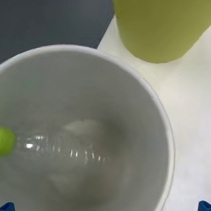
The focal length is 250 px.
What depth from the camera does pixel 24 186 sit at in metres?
0.32

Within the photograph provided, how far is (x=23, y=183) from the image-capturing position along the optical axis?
0.32 meters

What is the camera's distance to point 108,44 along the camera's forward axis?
501 mm

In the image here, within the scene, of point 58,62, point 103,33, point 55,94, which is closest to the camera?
point 58,62

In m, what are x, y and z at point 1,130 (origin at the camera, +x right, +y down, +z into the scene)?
(-0.120, 0.029, 0.281)

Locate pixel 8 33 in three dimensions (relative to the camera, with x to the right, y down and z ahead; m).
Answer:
(-0.203, -0.149, 0.538)

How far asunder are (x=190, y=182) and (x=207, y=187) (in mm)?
30

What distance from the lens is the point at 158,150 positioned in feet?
0.80

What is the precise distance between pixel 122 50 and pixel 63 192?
290 mm

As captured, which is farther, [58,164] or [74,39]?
[74,39]

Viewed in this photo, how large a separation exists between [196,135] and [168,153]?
25.4 centimetres

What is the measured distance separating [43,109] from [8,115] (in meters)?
0.06

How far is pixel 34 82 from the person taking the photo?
0.931 feet

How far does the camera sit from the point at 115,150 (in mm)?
403

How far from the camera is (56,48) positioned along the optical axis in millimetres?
247

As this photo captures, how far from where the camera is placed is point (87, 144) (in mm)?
409

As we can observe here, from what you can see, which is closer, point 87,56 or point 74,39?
point 87,56

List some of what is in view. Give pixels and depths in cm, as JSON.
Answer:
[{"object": "plastic bottle", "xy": [53, 150], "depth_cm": 39.4}, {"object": "lime-green cap", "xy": [0, 140], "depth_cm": 27.8}]
